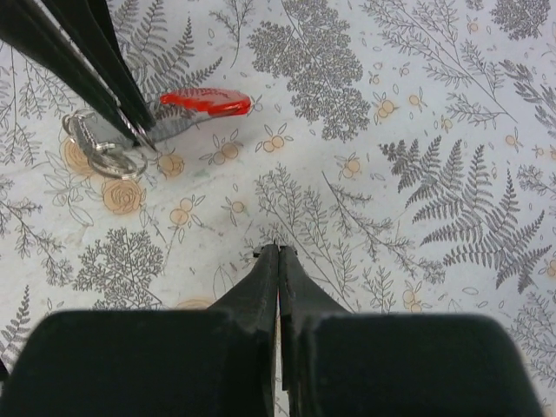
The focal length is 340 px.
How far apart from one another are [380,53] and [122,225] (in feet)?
0.798

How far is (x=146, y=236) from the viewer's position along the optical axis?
9.20 inches

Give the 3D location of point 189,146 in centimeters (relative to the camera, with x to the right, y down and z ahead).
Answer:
(-6.7, -4.8, 24.9)

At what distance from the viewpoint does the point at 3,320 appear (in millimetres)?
215

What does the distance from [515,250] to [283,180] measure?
189 millimetres

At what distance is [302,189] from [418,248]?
9.7 centimetres

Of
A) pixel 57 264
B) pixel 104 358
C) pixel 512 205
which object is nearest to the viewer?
pixel 104 358

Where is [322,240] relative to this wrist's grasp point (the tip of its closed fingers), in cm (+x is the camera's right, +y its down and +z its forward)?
(3.1, 0.2, 9.7)

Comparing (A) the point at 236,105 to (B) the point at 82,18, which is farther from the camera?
(A) the point at 236,105

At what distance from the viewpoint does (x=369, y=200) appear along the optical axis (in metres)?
0.256

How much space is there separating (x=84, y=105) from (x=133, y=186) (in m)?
0.070

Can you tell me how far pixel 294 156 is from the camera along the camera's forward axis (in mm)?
256

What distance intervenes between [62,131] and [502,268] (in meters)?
0.341

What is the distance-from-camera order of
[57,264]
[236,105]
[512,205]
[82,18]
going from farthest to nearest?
[512,205], [57,264], [236,105], [82,18]

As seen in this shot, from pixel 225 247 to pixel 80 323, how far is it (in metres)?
0.206

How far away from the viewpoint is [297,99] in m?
0.265

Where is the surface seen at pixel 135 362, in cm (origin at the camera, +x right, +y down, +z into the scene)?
(-1.4, 1.4, 3.1)

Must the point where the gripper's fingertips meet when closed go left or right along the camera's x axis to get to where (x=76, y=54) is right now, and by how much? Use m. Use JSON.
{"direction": "left", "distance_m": 0.062}

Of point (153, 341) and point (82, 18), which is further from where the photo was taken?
point (82, 18)

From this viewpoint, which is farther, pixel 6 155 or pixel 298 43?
pixel 298 43

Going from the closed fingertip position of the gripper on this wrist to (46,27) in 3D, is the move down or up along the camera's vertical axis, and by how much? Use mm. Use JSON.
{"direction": "up", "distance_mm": 70}

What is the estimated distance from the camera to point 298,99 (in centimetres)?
26.5

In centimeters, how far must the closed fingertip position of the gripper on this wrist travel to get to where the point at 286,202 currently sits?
10.3

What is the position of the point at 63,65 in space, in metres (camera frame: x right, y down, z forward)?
(-0.065, -0.044, 0.101)

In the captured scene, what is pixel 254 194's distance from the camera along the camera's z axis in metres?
0.247

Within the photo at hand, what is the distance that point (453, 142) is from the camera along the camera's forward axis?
0.273 m

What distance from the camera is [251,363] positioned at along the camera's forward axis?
0.051 metres
